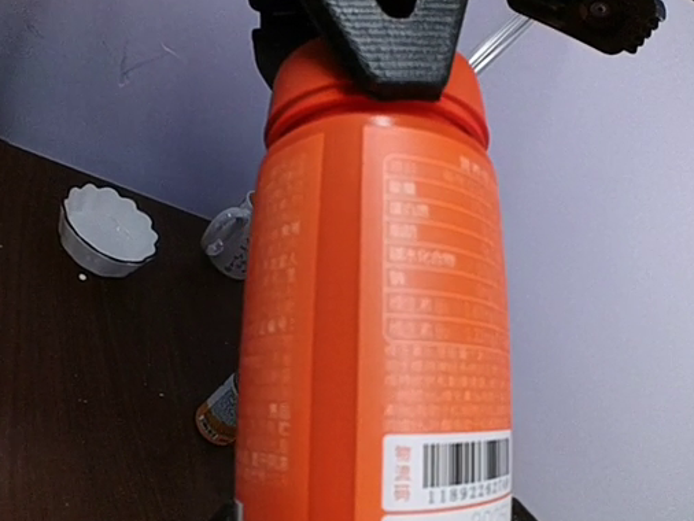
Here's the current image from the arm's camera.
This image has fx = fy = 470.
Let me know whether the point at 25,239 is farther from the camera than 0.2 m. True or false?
True.
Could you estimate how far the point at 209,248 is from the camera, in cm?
68.4 cm.
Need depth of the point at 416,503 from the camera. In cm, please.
The camera is 6.2 cm from the point at 416,503.
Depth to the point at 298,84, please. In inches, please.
Maybe 3.4 in.
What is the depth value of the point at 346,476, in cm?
About 6.3 cm from the camera.
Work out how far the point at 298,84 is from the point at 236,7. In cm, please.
Looks like 64.0 cm.
